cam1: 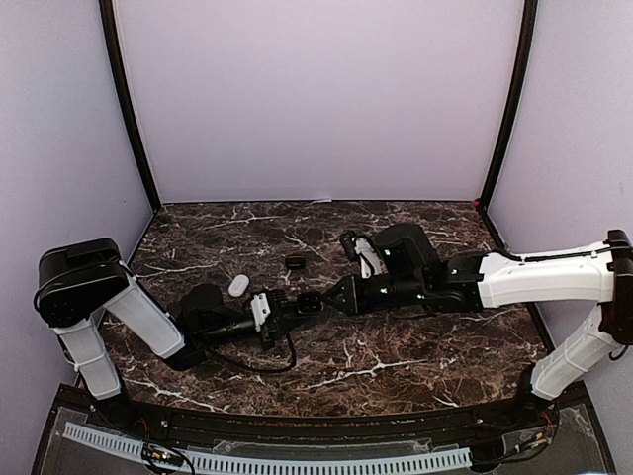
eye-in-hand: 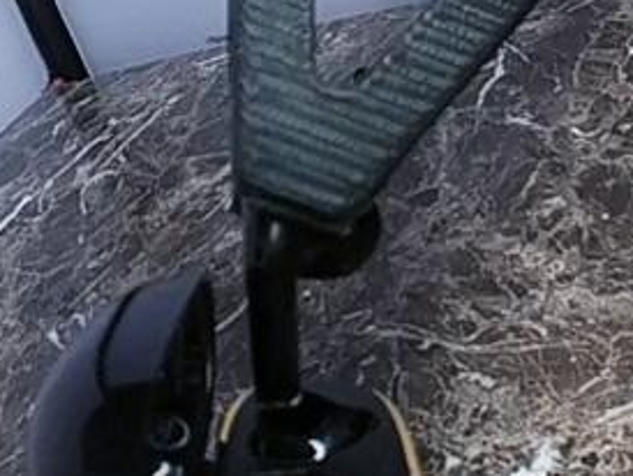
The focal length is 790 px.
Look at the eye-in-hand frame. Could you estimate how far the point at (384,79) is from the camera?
The camera is 9.2cm from the point at (384,79).

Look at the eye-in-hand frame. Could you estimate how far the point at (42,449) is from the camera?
Depth: 6.5cm.

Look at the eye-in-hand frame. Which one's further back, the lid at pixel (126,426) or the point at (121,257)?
The point at (121,257) is deeper.

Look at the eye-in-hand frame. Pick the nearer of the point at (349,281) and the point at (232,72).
The closer one is the point at (232,72).

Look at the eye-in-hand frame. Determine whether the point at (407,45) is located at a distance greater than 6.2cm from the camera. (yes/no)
yes

